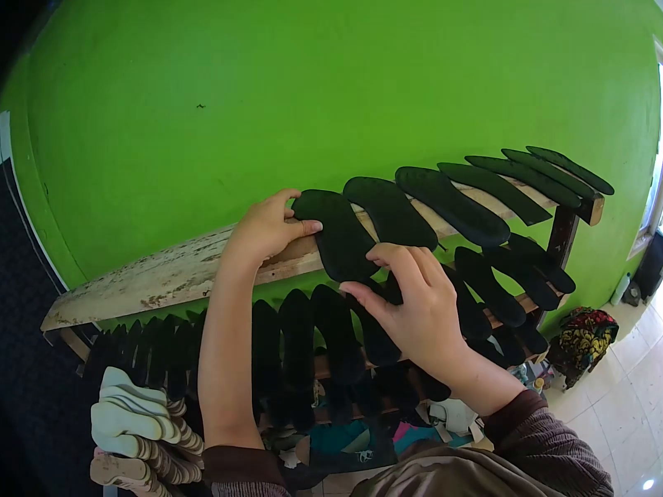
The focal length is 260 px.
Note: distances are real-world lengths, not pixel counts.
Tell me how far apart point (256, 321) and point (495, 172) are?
0.54 metres

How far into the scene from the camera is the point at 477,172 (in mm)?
341

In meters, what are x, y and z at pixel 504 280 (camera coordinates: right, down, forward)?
(0.350, 0.069, 0.432)

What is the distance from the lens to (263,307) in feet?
1.83

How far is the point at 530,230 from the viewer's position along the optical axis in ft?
1.62

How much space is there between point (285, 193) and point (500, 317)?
40.9 centimetres

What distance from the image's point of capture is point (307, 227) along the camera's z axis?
11.76 inches

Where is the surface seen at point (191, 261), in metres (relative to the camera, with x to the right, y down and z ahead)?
(-0.212, 0.020, 0.342)

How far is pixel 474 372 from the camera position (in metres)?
0.20

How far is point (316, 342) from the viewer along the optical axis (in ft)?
1.47

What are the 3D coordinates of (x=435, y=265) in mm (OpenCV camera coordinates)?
(82, 14, 191)

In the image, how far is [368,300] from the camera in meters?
0.22

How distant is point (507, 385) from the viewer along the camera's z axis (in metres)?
0.23

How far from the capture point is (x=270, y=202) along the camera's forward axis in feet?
0.88

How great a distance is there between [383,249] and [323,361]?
0.972 ft
